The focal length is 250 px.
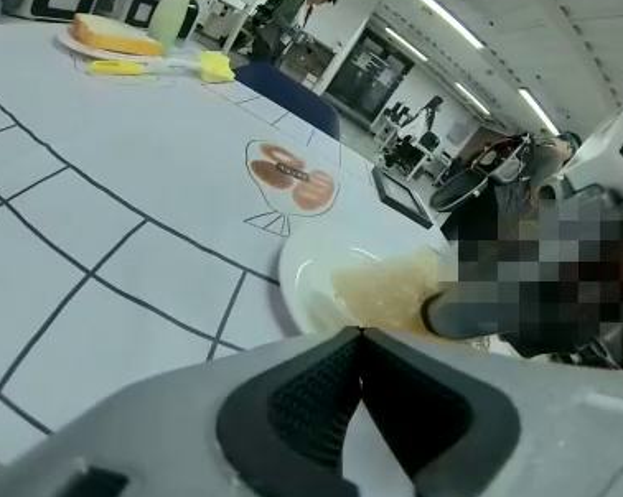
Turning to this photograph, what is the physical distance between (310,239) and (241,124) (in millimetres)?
225

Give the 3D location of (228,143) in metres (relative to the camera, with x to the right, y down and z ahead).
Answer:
(-0.098, -0.116, 0.268)

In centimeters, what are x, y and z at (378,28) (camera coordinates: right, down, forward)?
(102.0, -381.3, 318.7)

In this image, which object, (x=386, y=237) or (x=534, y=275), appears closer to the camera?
(x=534, y=275)

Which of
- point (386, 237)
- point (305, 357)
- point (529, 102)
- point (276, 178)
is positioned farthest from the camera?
point (529, 102)

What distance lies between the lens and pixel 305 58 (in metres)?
3.74

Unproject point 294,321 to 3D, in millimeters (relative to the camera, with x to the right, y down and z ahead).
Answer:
(-11, 45, 156)

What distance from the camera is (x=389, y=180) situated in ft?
1.67

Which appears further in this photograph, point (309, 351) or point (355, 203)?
point (355, 203)

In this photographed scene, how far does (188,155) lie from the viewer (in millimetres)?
214

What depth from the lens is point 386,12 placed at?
9.782 feet

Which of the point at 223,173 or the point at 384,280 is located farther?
the point at 223,173

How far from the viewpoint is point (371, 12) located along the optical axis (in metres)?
3.03

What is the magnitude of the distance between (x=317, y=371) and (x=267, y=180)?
0.21 m

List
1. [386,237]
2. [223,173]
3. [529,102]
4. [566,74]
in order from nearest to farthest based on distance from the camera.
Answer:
[223,173] < [386,237] < [566,74] < [529,102]

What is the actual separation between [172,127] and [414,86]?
4.62m

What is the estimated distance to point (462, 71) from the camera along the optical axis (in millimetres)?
3080

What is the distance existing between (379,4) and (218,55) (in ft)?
15.73

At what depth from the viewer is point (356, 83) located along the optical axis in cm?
372.7

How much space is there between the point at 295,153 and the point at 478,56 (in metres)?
4.54

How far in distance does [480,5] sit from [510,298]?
406.2 centimetres

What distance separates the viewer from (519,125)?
3152mm

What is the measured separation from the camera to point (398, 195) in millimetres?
447
